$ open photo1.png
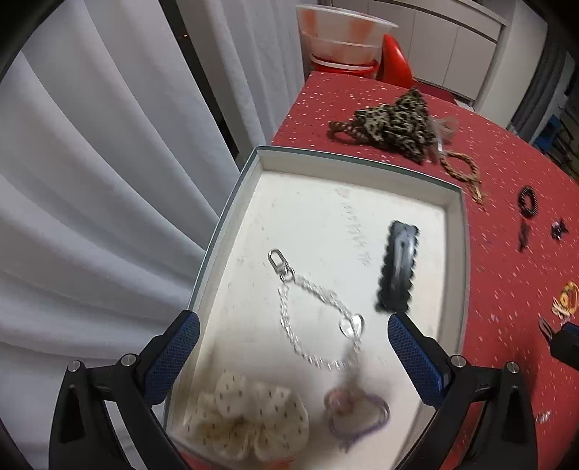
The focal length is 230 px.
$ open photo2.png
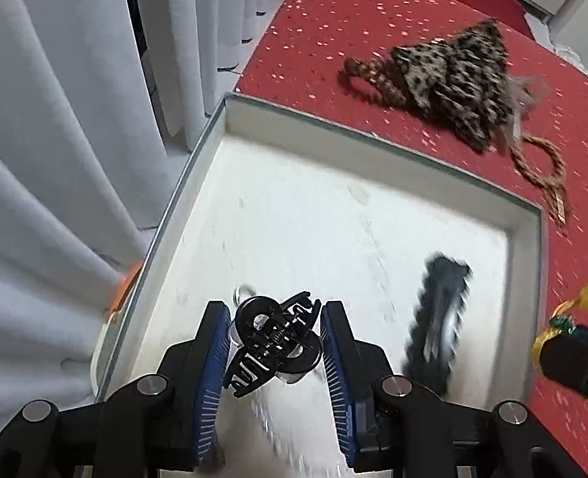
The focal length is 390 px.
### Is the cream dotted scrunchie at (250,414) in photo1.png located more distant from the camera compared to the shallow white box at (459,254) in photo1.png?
No.

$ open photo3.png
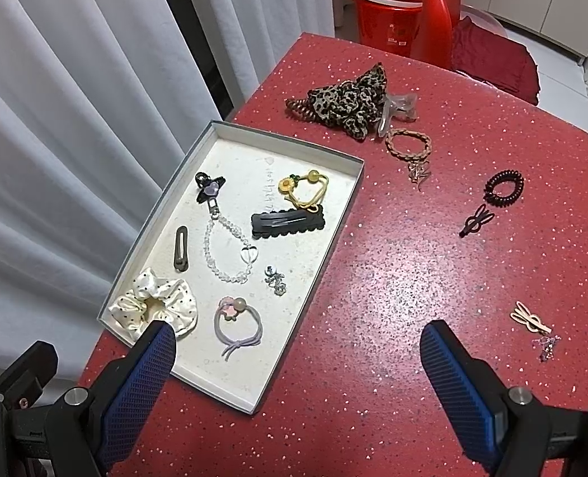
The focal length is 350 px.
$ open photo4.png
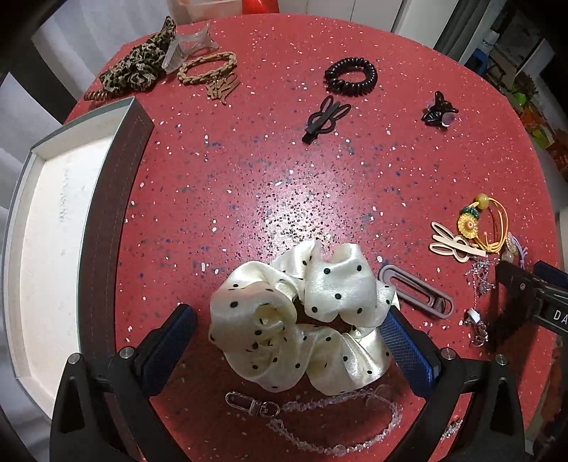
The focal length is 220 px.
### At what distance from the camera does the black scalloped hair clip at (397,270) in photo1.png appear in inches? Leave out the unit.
6.8

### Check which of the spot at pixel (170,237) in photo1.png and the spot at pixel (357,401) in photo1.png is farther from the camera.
spot at pixel (170,237) in photo1.png

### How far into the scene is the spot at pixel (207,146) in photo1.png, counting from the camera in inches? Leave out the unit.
15.0

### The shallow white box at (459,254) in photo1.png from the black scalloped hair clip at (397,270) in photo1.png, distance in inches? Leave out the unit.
2.5

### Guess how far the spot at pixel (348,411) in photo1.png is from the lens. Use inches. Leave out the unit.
5.3

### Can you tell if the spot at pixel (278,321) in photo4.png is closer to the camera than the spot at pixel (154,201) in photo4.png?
Yes.

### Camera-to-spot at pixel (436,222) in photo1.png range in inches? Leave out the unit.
7.6

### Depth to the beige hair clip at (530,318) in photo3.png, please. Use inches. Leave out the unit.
12.1

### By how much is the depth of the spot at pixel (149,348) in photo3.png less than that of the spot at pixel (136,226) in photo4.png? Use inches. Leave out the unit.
1.1

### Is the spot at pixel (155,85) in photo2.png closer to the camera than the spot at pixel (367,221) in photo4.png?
No.

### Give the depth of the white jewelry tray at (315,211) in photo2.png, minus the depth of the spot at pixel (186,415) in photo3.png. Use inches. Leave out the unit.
-4.1

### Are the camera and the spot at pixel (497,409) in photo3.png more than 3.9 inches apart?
No.

